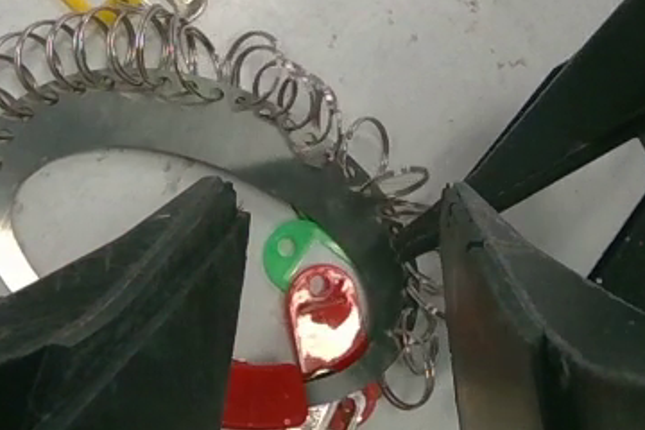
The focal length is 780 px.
Would the red-tagged key at (x=321, y=307) go between two walls 1.3 inches apart?
Yes.
